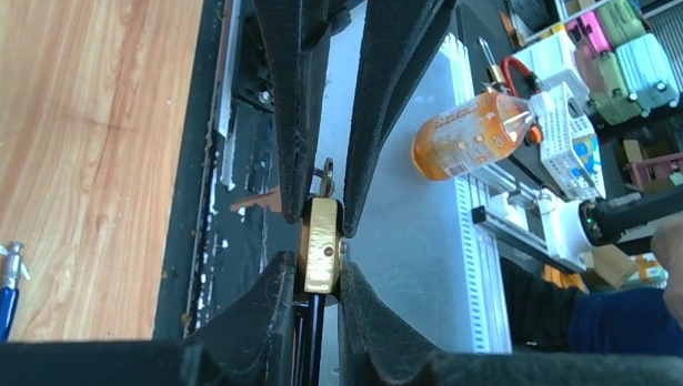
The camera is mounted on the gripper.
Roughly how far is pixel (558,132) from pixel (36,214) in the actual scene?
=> 1.257 meters.
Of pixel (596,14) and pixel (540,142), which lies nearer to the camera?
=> Pixel (540,142).
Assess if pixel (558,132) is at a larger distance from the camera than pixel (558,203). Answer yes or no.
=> Yes.
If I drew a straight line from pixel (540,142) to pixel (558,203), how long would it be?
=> 0.303 meters.
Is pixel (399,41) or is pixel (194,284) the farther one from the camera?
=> Pixel (194,284).
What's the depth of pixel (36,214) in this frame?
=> 0.341 meters.
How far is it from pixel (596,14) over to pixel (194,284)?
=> 4.357 meters.
